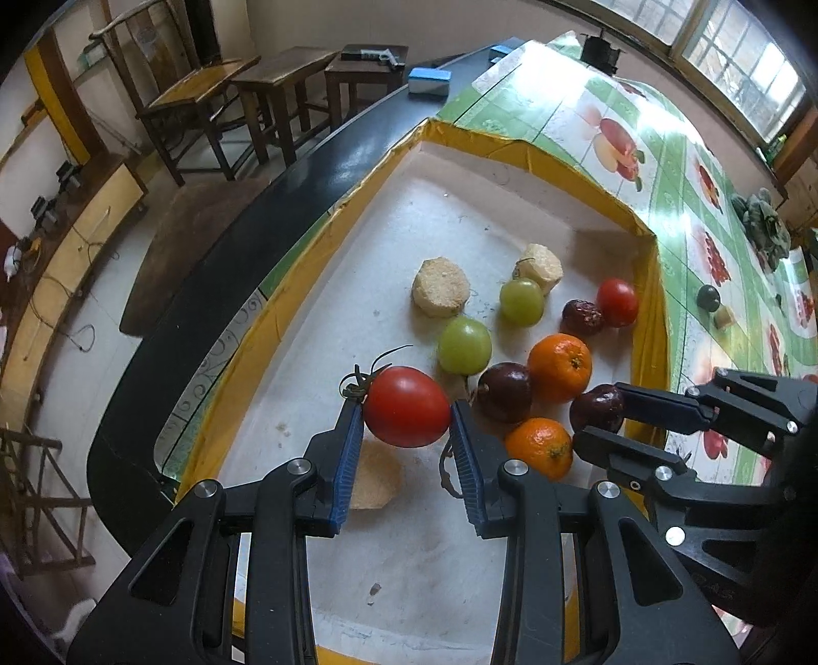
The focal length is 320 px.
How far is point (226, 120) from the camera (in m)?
1.23
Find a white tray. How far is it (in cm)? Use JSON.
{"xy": [399, 215], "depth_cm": 18.1}
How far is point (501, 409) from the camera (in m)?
0.14
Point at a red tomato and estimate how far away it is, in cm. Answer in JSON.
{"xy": [407, 407], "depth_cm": 10.8}
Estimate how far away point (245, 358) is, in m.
0.11
